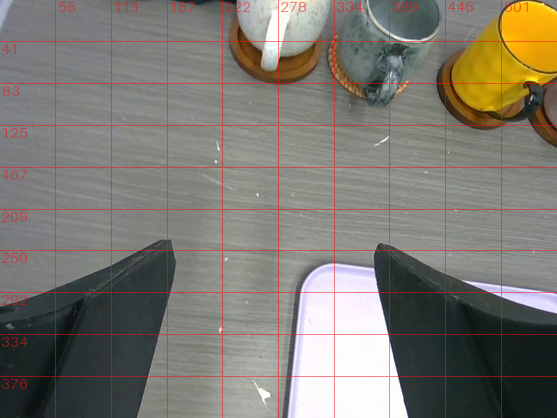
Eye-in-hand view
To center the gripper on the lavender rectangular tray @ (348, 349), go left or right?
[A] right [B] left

[A] right

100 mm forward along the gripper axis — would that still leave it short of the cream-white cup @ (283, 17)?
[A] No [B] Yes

[B] Yes

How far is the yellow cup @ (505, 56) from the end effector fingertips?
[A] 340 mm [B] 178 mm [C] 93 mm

[A] 340 mm

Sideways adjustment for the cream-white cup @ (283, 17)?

right 5 mm

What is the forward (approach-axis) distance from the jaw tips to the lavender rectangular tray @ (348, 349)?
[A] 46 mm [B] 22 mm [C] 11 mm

[B] 22 mm

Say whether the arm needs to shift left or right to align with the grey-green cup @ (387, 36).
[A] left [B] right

[B] right

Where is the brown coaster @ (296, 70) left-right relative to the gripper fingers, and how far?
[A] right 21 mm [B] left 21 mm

[A] right 21 mm

